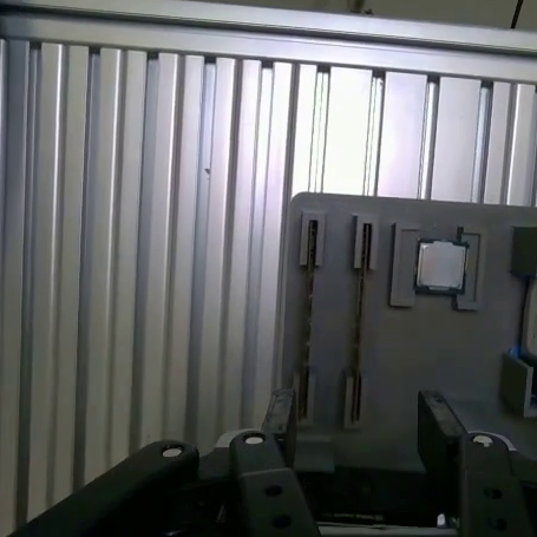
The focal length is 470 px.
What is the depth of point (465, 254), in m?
0.32
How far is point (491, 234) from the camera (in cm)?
33.1
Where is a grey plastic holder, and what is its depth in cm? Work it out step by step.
Pixel: (439, 342)
Endpoints: (283, 328), (517, 343)
Apparent size = sqrt((517 - 283)^2 + (343 - 328)^2) = 234 px
Real size: about 17.0 cm
Depth = focal length * real size / apparent size = 470 * 17.0 / 234 = 34.1 cm
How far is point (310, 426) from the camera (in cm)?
33.6
